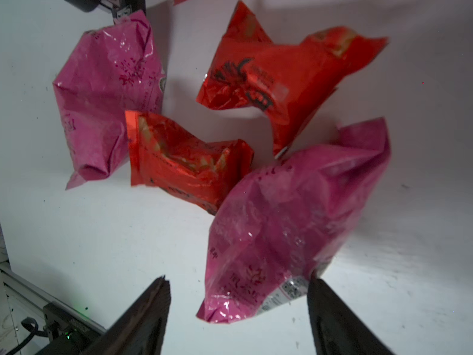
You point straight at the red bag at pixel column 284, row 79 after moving 1 inch right and 3 inches up.
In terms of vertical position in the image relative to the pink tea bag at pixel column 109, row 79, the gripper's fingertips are further down.
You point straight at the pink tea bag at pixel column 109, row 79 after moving 3 inches left and 3 inches up.
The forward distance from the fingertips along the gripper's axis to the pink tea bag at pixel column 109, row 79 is 3 inches.
